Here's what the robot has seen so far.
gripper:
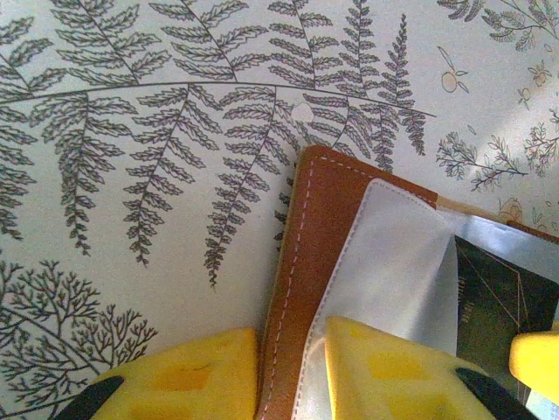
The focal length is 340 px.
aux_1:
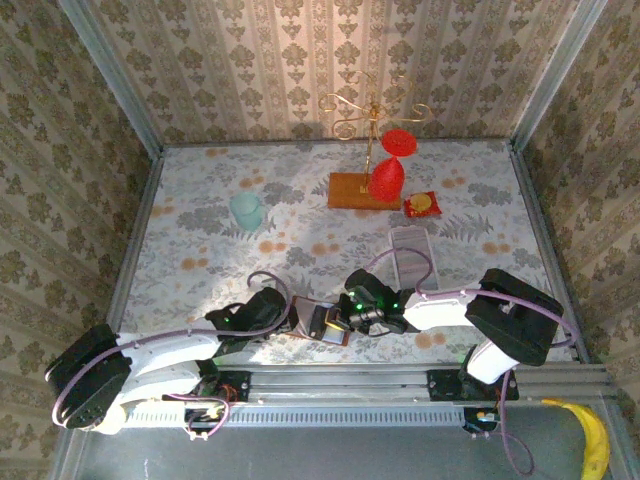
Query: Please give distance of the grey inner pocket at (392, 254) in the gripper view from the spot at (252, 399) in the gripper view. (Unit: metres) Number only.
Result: 0.060
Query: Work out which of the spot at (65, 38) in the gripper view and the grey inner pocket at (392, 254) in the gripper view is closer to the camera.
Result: spot at (65, 38) in the gripper view
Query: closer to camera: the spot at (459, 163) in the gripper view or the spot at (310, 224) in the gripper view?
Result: spot at (310, 224) in the gripper view
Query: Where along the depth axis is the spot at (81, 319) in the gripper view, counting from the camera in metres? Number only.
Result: 0.075
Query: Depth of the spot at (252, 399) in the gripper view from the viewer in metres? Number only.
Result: 0.088
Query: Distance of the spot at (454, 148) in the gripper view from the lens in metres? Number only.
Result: 0.130
